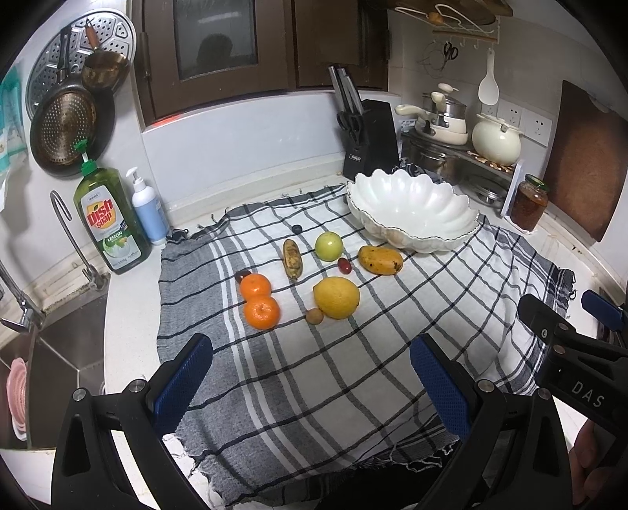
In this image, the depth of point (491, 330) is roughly 0.286 metres.
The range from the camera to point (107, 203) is 0.321 metres.
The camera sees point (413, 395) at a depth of 0.239 metres.
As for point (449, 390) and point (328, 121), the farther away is point (328, 121).
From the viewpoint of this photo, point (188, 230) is 0.501 metres away.
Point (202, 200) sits 0.531 metres from the camera.
